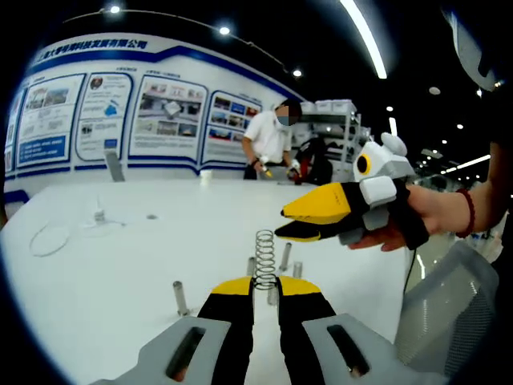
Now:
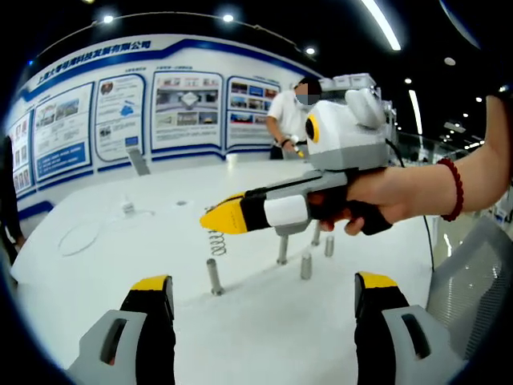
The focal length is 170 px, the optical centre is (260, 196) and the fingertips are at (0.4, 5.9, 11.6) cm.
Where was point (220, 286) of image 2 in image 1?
[186, 308]
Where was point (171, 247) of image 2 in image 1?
[138, 264]
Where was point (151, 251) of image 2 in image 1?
[118, 265]
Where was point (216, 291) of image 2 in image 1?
[183, 313]
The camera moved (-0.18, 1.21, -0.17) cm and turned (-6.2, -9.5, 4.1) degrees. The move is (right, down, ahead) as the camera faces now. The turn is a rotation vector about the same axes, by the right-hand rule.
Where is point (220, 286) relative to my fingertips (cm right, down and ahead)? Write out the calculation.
In image 1: (186, 308)
Lens distortion: too large to triangulate
Depth by eye ≈ 19.1 cm
Right of the camera ≈ -5.2 cm
Down from the camera ≈ 11.5 cm
Offset = (right, down, depth) − fingertips = (-5.2, 11.5, 19.1) − (0.4, 5.9, 11.6) = (-5.6, 5.6, 7.5) cm
Between the fingers? no
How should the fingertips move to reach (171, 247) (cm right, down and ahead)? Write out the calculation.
In image 1: (138, 264)
Lens distortion: too large to triangulate
Depth by eye ≈ 28.0 cm
Right of the camera ≈ -17.0 cm
Down from the camera ≈ 9.6 cm
Offset = (right, down, depth) − fingertips = (-17.0, 9.6, 28.0) − (0.4, 5.9, 11.6) = (-17.4, 3.7, 16.4) cm
Between the fingers? no
